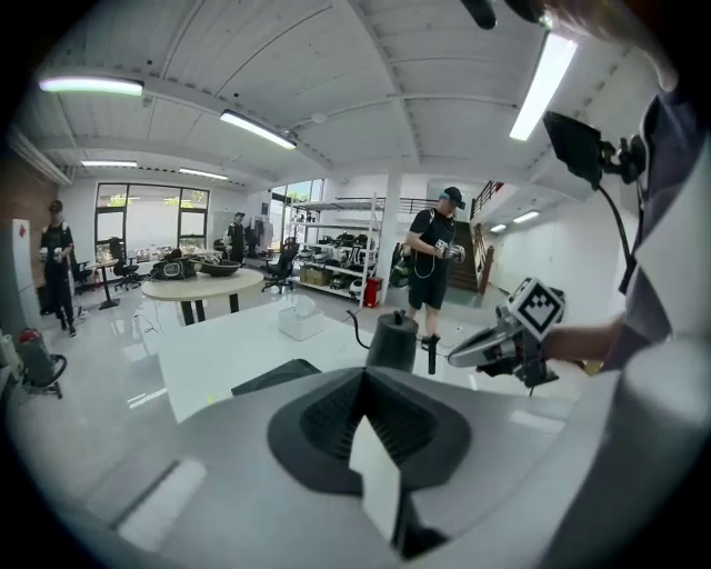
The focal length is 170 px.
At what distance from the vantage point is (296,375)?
34.4 centimetres

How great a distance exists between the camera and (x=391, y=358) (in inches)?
14.57

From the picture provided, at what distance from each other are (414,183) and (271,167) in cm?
661.3

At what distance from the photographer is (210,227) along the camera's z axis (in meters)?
4.035

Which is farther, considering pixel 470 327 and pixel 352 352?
pixel 470 327

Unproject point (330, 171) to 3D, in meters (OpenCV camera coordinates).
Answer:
(-0.649, -2.576, 3.369)

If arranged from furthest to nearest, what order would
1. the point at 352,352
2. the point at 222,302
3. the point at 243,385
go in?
the point at 222,302 → the point at 352,352 → the point at 243,385

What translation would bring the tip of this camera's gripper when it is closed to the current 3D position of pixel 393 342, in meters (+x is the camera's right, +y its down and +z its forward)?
(0.072, 0.081, 0.258)

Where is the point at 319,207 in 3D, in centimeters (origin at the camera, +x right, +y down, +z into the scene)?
(-86.7, -169.5, 342.4)

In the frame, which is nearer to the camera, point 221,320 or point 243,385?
point 243,385

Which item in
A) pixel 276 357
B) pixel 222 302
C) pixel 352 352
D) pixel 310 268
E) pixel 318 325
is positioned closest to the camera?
pixel 276 357

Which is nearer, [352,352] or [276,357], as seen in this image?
[276,357]

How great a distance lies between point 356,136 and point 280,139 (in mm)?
1213

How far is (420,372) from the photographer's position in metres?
0.428

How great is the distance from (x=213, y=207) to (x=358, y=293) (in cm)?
530.3

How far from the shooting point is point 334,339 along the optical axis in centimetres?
55.7

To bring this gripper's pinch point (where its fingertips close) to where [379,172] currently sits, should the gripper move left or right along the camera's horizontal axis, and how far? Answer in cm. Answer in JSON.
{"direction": "right", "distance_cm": 40.3}

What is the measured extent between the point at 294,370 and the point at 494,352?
40.3 cm

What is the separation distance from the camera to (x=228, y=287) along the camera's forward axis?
0.961 m

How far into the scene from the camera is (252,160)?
9.620 ft

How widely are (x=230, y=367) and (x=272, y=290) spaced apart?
3.202 m

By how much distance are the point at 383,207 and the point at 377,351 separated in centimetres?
310.6

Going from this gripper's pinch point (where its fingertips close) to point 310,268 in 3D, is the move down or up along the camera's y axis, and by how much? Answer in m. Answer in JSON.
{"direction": "up", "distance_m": 0.388}

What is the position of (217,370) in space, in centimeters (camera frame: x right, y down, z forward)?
(-35.5, 21.6, 31.7)

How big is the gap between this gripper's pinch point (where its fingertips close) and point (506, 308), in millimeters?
261

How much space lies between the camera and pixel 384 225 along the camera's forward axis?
9.888ft

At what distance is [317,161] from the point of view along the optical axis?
291.2 cm
